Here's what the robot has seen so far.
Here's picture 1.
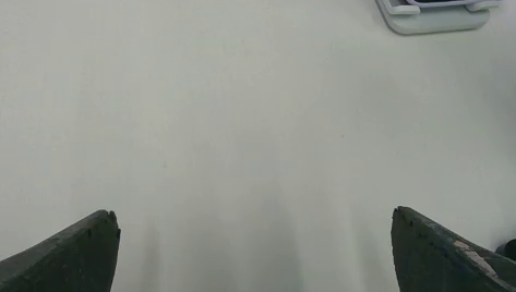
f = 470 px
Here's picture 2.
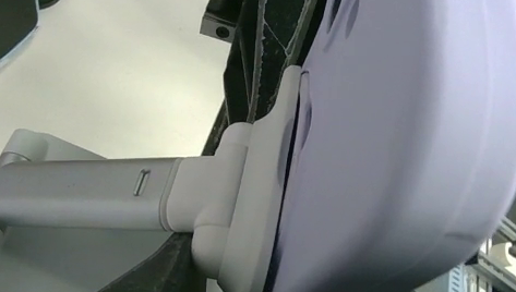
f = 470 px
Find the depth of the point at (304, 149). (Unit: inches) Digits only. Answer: 3.8
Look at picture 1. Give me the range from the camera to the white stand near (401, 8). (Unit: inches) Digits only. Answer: 10.7
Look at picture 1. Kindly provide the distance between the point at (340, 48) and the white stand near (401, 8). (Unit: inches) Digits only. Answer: 1.7
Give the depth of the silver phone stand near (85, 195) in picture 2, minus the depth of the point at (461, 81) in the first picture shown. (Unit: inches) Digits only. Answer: -5.4
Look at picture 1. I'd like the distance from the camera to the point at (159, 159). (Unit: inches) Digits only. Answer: 8.9
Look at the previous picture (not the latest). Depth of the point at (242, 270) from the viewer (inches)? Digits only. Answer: 7.9
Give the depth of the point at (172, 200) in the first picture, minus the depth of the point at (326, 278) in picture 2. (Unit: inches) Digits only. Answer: 5.8
